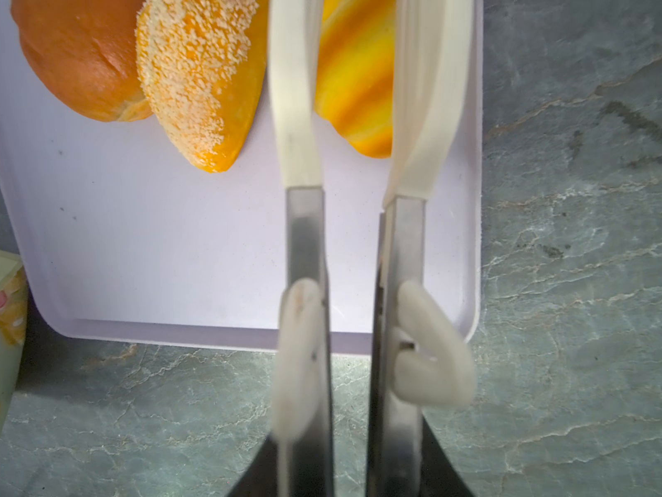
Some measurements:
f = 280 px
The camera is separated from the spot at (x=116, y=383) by 0.296m.
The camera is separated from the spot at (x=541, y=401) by 0.176m.
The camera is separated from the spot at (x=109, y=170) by 0.232m.
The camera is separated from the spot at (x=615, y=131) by 0.133m.
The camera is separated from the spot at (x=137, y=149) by 0.220m.
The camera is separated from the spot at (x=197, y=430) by 0.277m.
